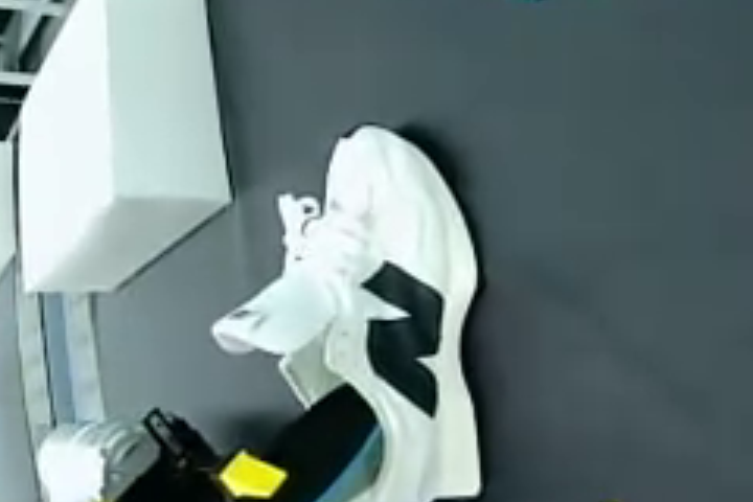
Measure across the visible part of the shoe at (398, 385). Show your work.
Physical size ≈ 24.5 cm
Opposite edges: (297, 199), (459, 496)
Size in pixels = √((459 − 297)² + (496 − 199)²) = 338 px
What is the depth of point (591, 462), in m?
0.394
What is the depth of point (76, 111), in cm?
69.7
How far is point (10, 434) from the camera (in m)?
1.638
